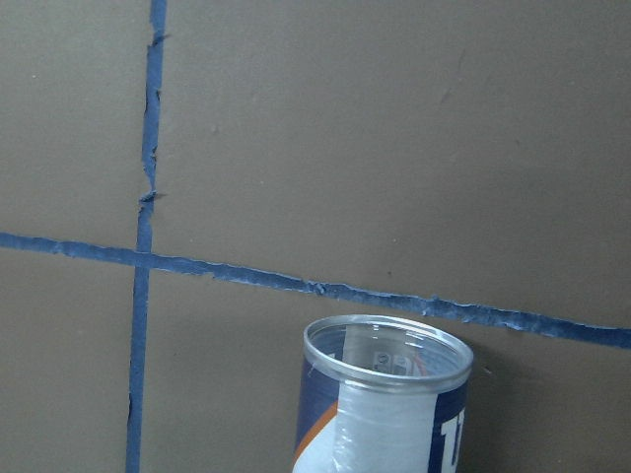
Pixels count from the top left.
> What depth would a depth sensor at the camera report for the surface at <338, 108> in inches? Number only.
9.5
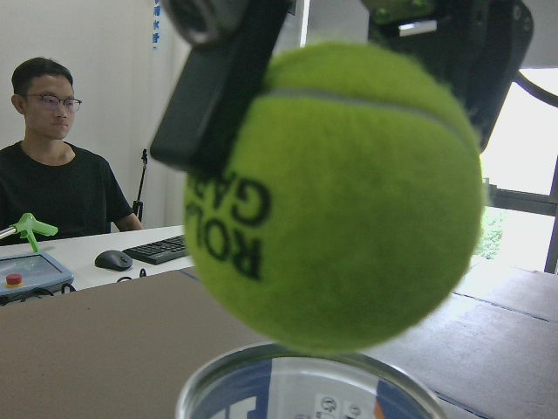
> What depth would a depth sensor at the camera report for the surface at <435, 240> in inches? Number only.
4.3
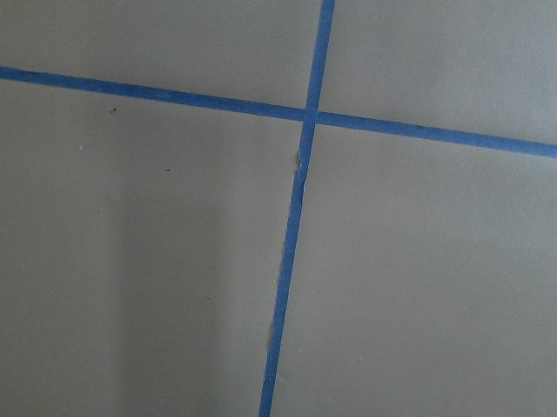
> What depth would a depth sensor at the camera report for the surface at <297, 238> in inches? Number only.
13.4
